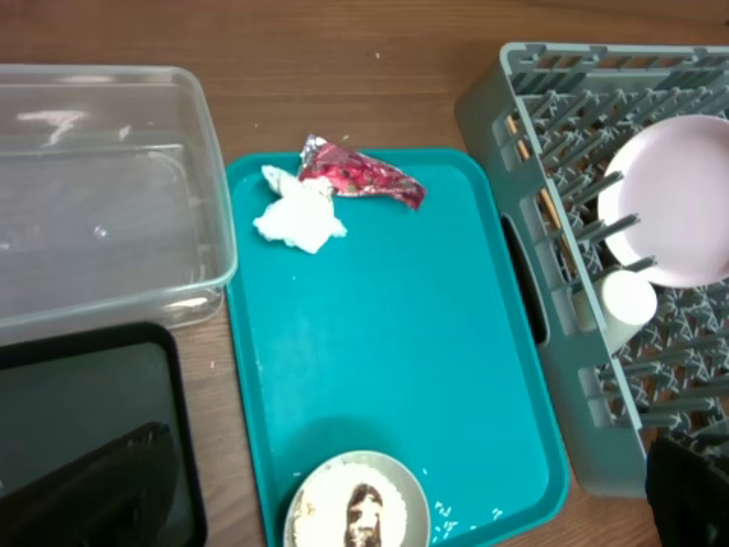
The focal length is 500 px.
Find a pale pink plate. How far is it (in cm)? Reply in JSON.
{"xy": [697, 187], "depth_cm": 54.0}
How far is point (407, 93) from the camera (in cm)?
60.1
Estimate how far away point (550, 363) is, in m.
0.539
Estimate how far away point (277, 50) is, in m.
0.551
